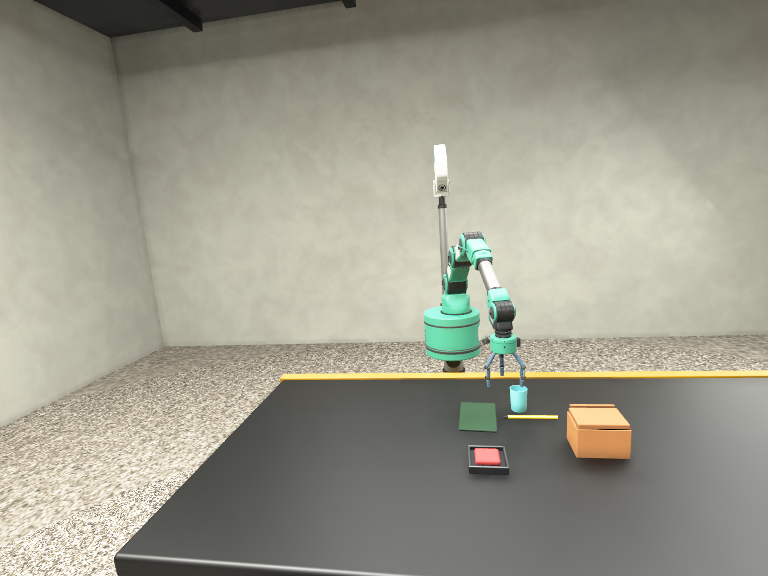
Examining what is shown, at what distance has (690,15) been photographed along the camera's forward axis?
13.854 feet

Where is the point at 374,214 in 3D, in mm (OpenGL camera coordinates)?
(-115, 893, -5107)

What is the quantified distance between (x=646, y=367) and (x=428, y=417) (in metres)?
3.349

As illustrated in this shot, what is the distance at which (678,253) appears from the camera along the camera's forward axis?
15.290ft

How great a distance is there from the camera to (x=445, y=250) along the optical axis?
2.712 metres

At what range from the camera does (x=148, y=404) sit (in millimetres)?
4035

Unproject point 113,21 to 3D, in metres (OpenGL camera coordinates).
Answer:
(-3.088, 3.042, -4.797)

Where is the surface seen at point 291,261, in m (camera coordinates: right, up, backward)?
(-1.186, 0.340, -5.390)

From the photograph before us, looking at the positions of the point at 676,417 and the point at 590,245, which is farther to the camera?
the point at 590,245

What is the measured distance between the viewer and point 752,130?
14.200ft

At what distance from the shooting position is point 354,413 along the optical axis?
1.746 metres

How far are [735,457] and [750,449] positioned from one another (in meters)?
0.083

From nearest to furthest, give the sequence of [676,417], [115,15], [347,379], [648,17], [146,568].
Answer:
[146,568], [676,417], [347,379], [648,17], [115,15]

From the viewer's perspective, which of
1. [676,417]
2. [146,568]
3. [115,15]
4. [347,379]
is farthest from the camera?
[115,15]

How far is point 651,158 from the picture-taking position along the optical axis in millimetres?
4522

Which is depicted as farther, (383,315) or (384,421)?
(383,315)

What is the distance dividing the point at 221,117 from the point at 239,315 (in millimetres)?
2516

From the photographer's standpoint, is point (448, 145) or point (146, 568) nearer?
point (146, 568)

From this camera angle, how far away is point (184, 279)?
5.680m

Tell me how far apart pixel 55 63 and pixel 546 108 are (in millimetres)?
5278

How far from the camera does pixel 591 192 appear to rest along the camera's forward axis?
4.680m

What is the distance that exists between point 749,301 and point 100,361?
735.4 cm

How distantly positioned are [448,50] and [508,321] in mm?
4080
